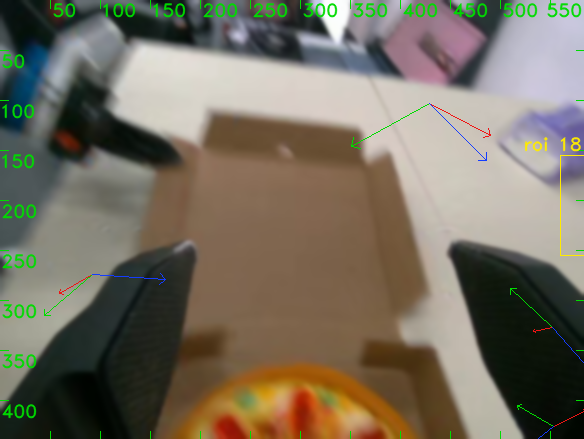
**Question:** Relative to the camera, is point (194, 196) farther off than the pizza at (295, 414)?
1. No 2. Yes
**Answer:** 2.

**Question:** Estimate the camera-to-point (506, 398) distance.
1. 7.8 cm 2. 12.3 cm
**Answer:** 1.

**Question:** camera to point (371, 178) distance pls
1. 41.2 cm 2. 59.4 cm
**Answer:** 1.

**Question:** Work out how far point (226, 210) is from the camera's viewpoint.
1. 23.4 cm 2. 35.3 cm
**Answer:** 2.

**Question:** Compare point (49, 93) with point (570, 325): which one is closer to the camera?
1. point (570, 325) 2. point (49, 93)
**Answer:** 1.

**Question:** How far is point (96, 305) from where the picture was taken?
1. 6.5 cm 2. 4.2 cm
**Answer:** 1.

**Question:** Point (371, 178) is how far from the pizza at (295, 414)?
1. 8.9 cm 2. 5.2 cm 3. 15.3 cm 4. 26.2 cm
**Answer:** 4.

